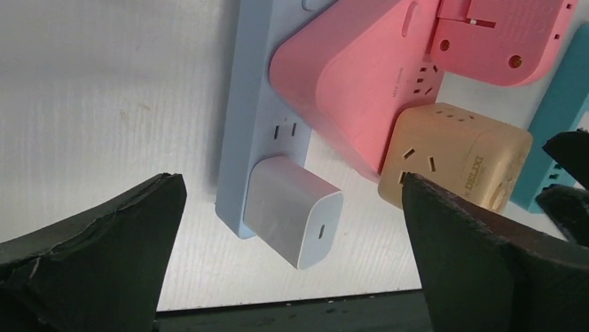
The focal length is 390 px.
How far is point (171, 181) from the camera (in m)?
0.14
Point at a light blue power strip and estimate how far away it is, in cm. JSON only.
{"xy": [255, 64], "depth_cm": 18.3}
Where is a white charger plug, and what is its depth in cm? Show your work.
Location: (294, 210)
Edge pixels: (248, 185), (333, 238)
Span in pixels = √((333 - 248)² + (238 - 185)²) = 100 px
Actual span ≈ 5.0 cm
Distance from the camera = focal length · actual span / span in pixels = 390 · 5.0 / 100 = 19.5 cm
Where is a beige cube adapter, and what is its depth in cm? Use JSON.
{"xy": [454, 157], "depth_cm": 19.0}
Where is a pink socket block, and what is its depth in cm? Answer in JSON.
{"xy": [374, 86], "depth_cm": 18.6}
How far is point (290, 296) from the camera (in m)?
0.30
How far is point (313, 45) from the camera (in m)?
0.17
